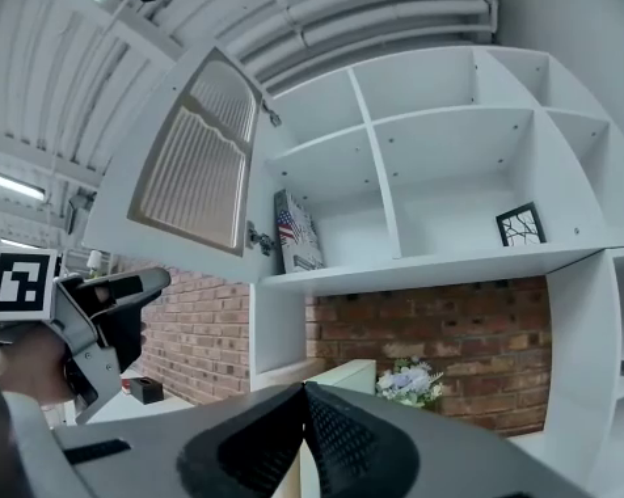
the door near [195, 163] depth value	31.3 cm
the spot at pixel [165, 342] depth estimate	93.7 cm
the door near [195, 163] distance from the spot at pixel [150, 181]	9.8 cm
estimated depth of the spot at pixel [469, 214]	46.9 cm
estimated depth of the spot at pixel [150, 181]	23.4 cm
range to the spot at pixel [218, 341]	76.6 cm
